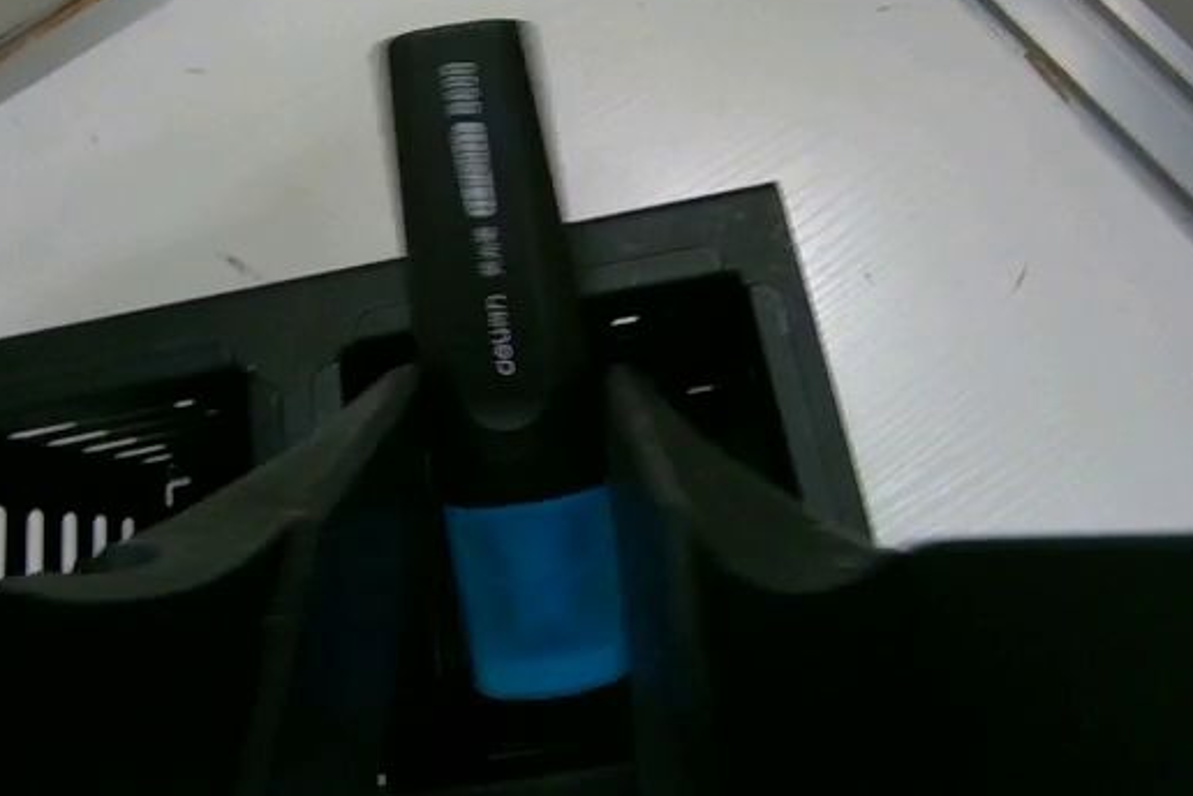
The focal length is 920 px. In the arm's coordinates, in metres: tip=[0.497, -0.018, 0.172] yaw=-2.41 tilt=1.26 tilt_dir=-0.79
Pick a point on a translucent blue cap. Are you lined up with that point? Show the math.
Translucent blue cap: at (535, 563)
Spot straight below the gripper: (515, 386)
Gap right in the image ≈ 0.003 m
Gap up in the image ≈ -0.027 m
Image right, in the arm's axes = (cos(yaw), sin(yaw)) = (cos(-2.41), sin(-2.41)) = (-0.744, -0.668)
Image up, in the arm's axes = (-sin(yaw), cos(yaw)) = (0.668, -0.744)
Move = gap right · image right + gap up · image up = 0.003 · (-0.744, -0.668) + (-0.027) · (0.668, -0.744) = (-0.020, 0.018) m
Goal = tip + move = (0.497, -0.018) + (-0.020, 0.018) = (0.477, 0.000) m
Length of the move = √((-0.020)² + 0.018²) = 0.027 m
Lined up (within 0.02 m)? 0.027 ≥ 0.02, so no
